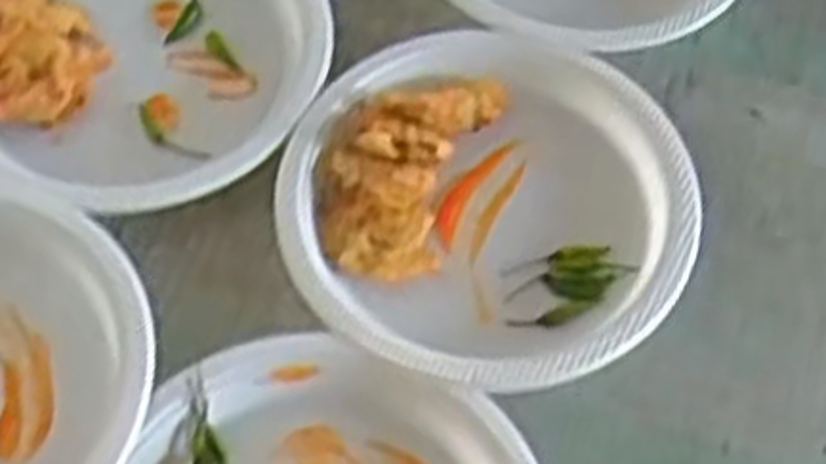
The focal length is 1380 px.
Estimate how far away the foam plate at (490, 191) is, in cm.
71.4
